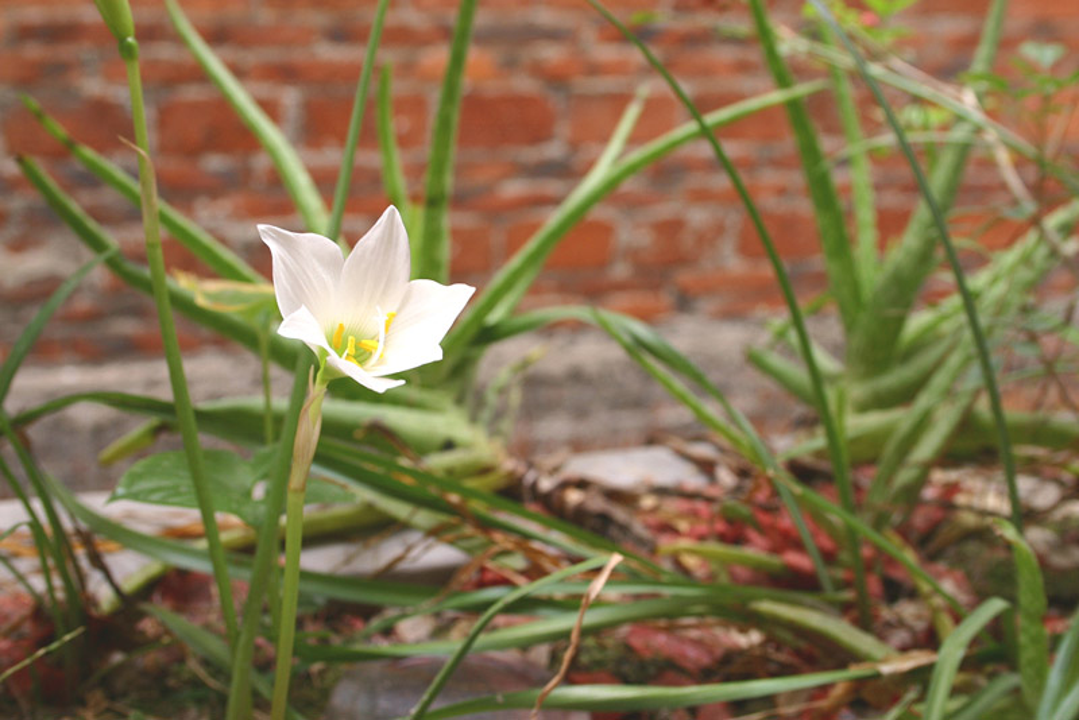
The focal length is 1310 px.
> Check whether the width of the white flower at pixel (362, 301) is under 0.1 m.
yes
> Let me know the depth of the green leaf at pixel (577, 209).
0.701 m
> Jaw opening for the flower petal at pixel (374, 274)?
0.019 m
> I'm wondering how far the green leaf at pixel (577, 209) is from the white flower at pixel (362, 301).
0.327 m
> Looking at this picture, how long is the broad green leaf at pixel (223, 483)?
0.083 m
